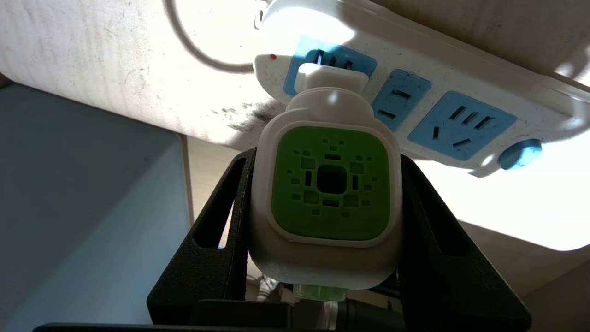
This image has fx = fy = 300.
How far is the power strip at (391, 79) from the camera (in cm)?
16.7
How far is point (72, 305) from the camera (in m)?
0.879
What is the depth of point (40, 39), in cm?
20.6
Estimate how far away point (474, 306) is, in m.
0.072
